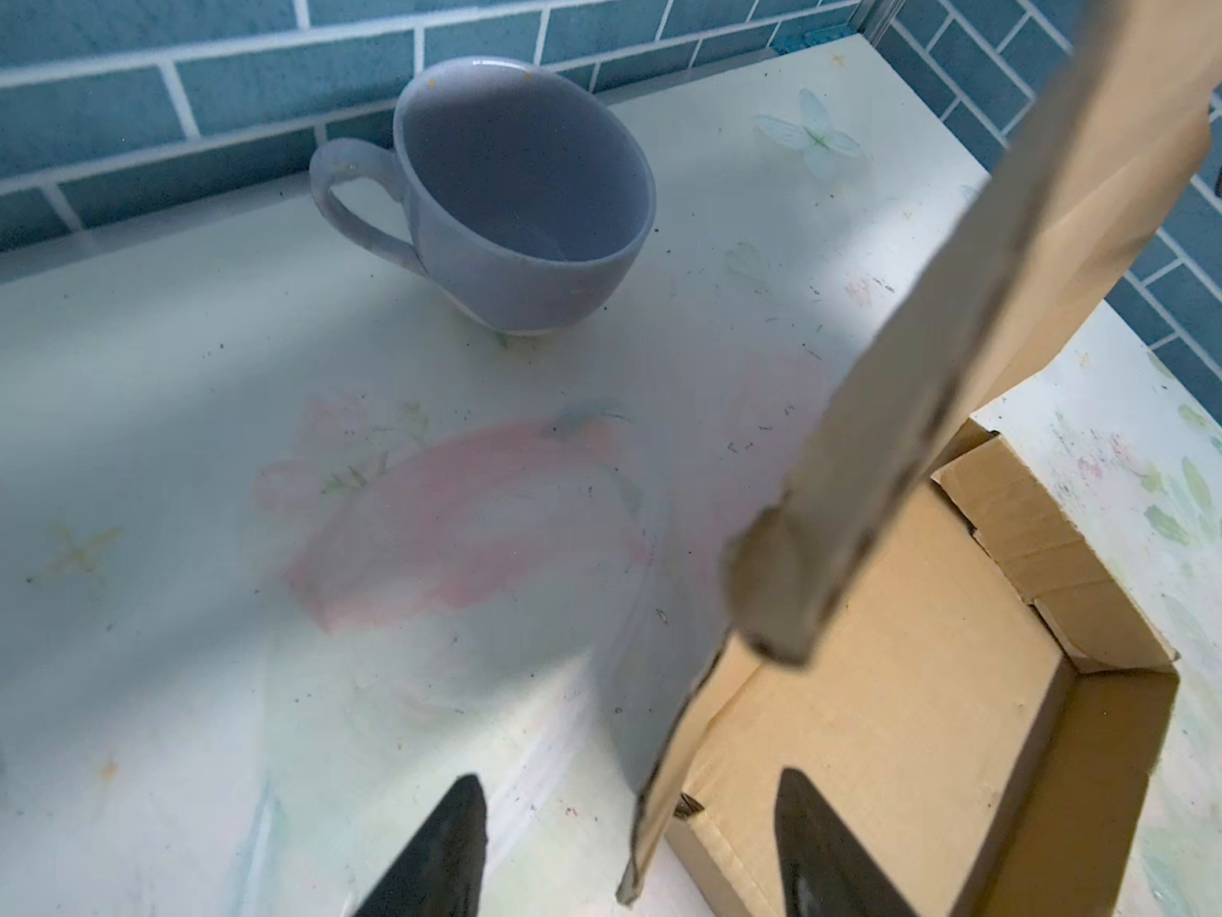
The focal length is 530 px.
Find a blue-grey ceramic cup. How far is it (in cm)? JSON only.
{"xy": [548, 170], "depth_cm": 29.3}
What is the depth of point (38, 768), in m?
0.177
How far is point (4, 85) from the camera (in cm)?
20.9
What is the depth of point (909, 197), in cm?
50.1
